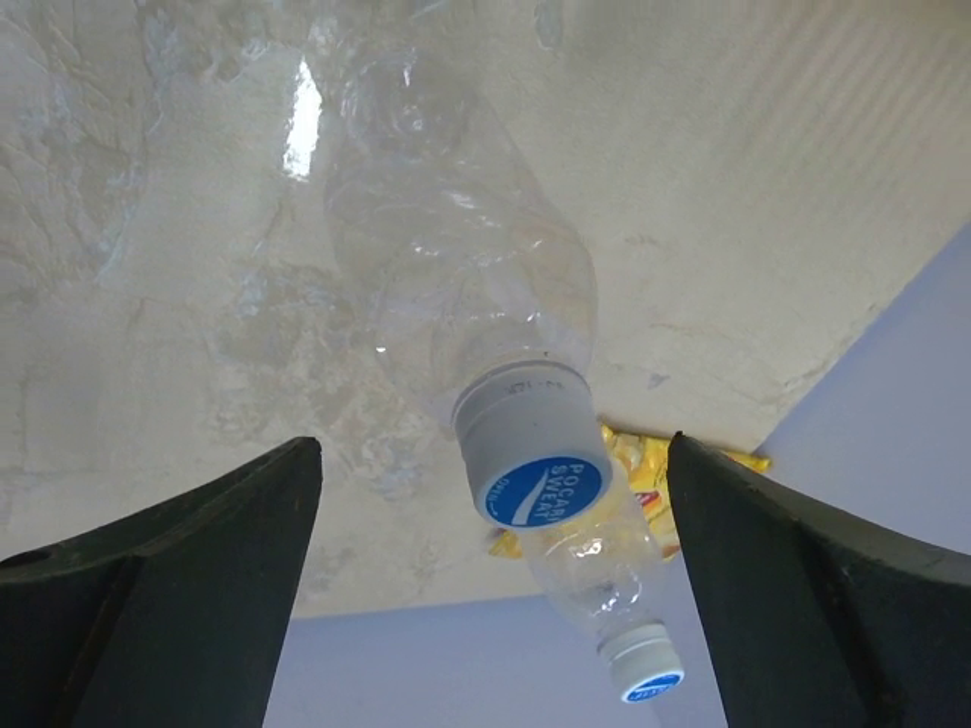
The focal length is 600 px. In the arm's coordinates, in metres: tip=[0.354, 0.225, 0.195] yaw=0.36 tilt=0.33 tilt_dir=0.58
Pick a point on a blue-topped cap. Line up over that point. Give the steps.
Blue-topped cap: at (645, 668)
Going straight down, the gripper lands at: (491, 444)
Gap right in the picture ≈ 0.056 m
Gap up in the picture ≈ -0.145 m
Picture right, in the arm's axes = (cos(yaw), sin(yaw)) = (cos(0.36), sin(0.36)) = (0.936, 0.352)
Picture up, in the arm's axes = (-sin(yaw), cos(yaw)) = (-0.352, 0.936)
Move = gap right * picture right + gap up * picture up = 0.056 * (0.936, 0.352) + (-0.145) * (-0.352, 0.936) = (0.103, -0.116) m
Target = tip + move = (0.354, 0.225) + (0.103, -0.116) = (0.457, 0.109) m
Distance to move = sqrt(0.103^2 + (-0.116)^2) = 0.155 m
Already lined up (within 0.02 m)? 0.155 >= 0.02, so no
